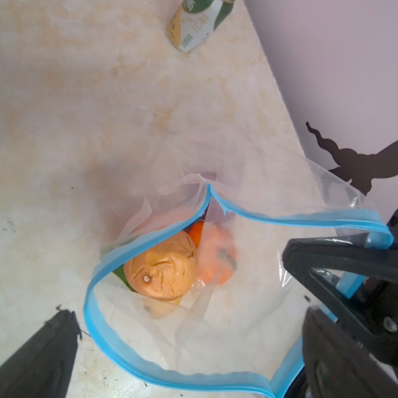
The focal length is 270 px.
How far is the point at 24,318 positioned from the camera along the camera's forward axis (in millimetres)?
270

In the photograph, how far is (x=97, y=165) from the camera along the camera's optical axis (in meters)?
0.34

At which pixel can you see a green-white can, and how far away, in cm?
(203, 9), 37.0 cm

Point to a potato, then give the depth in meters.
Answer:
[159,273], 0.264 meters

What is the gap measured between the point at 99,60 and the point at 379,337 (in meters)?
0.41

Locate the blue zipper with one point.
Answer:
(114,340)

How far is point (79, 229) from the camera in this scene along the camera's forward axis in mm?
311

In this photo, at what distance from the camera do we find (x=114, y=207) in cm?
33.9

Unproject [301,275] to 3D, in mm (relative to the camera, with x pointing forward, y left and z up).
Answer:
(174, -63, -43)

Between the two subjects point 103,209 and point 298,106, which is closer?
point 103,209

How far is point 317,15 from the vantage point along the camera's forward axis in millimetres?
554

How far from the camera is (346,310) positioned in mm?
172

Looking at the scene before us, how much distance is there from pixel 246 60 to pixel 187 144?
0.26m

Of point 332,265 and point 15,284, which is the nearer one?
point 332,265

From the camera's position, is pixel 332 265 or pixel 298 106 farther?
pixel 298 106

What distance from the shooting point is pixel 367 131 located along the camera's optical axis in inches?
22.15

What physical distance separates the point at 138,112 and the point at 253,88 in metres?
0.27

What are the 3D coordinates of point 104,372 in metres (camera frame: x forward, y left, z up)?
(0.305, 0.102, -0.174)

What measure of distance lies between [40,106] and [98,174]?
102 mm

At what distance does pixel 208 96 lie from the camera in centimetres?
46.8
